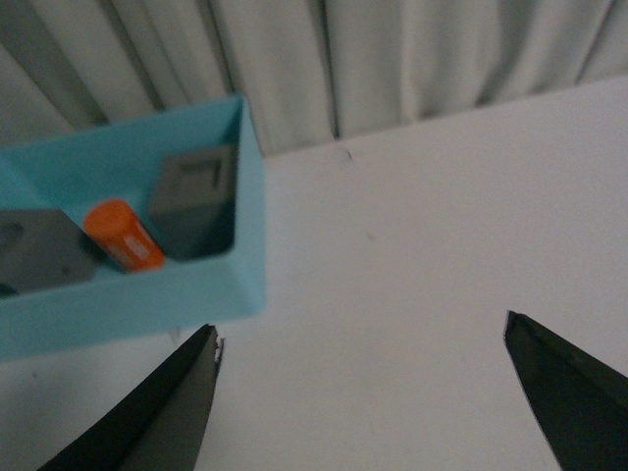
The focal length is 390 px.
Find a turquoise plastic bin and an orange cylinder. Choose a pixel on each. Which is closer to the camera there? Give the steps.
Turquoise plastic bin: at (77, 183), depth ≈ 49.5 cm
Orange cylinder: at (112, 223), depth ≈ 36.5 cm
Compare the depths: 36.5 < 49.5
Answer: orange cylinder
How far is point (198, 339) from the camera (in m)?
0.090
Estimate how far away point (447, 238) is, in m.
0.391
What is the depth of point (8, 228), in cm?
39.0
